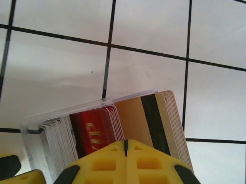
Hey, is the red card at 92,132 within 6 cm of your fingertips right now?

yes

